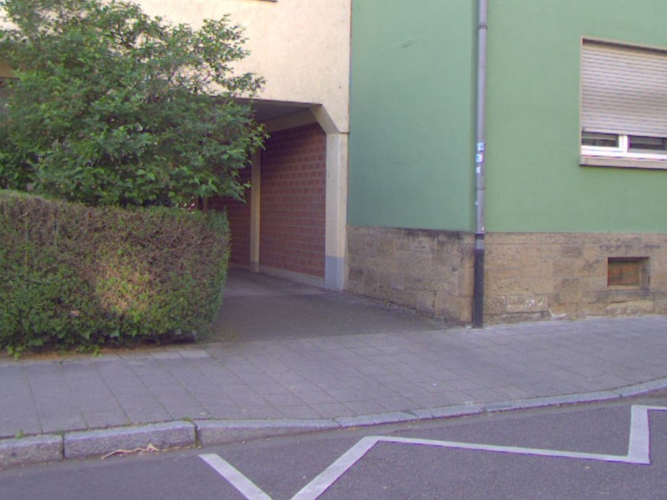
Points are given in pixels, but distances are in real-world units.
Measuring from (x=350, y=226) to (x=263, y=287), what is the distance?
1674mm

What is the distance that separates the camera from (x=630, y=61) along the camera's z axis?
10.5 metres

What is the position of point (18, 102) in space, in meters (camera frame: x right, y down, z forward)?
(-3.23, -1.45, 7.12)

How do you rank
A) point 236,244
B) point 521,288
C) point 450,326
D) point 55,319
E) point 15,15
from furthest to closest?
point 236,244 → point 521,288 → point 450,326 → point 15,15 → point 55,319

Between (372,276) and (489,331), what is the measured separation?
250cm

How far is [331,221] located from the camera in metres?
11.8

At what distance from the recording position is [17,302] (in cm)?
633

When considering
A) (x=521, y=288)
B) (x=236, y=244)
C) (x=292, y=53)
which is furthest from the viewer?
(x=236, y=244)

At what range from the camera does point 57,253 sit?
6444 millimetres

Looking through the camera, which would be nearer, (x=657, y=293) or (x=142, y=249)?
(x=142, y=249)

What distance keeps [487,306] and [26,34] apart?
624 centimetres

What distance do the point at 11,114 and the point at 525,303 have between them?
663 cm

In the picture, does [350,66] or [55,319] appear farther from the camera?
[350,66]

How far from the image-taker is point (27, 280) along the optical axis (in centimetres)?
636

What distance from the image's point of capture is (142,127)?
7514mm

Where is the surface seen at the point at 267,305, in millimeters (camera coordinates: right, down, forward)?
(-915, 716, 9829)

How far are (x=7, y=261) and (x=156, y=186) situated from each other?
1547mm

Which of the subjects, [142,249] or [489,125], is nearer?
[142,249]

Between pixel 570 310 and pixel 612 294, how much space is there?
787 millimetres

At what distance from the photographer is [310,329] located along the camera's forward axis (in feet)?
27.6

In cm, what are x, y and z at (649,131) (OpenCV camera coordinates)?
(445, -164, 1079)

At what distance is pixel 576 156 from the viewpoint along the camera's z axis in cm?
996

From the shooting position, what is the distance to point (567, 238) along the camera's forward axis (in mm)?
10046
